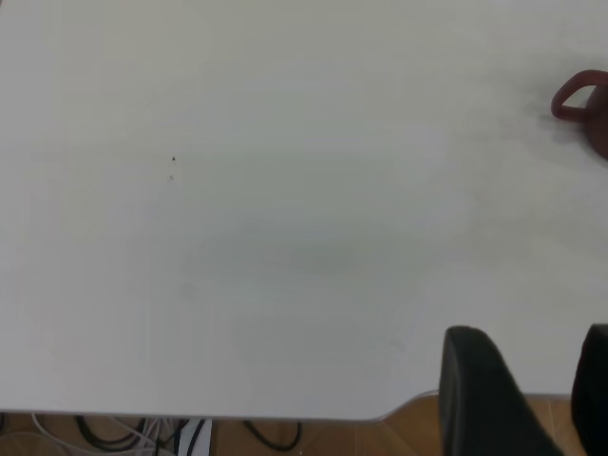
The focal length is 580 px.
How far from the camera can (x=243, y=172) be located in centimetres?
56.6

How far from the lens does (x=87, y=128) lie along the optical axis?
592 millimetres

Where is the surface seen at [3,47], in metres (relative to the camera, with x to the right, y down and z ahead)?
(-0.336, -0.205, 0.643)

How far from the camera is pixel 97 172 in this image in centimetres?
56.8

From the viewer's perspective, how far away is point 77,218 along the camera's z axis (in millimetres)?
546

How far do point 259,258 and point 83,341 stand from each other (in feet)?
0.535

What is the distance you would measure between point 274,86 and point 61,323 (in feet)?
1.020

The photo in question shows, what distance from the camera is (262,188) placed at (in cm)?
55.7

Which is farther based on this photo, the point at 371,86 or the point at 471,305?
the point at 371,86

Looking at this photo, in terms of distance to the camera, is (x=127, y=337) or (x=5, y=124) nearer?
(x=127, y=337)

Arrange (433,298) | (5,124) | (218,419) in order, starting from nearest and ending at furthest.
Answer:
1. (218,419)
2. (433,298)
3. (5,124)

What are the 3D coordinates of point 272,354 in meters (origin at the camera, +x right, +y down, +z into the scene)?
(-0.032, 0.100, 0.484)

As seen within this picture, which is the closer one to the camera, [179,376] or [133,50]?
[179,376]

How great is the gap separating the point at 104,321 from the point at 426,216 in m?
0.300

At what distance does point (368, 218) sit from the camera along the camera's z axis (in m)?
0.541

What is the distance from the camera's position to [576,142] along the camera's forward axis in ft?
1.887

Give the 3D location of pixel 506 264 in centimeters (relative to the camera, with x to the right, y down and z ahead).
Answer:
(17.4, 2.6, 51.8)

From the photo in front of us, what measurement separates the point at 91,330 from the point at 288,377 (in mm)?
172

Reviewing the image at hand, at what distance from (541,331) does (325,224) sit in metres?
0.206

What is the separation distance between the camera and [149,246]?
53.1 centimetres

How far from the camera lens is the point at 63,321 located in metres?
0.500

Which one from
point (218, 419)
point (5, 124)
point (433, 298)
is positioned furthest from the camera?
point (5, 124)

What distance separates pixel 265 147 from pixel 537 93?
0.285 m
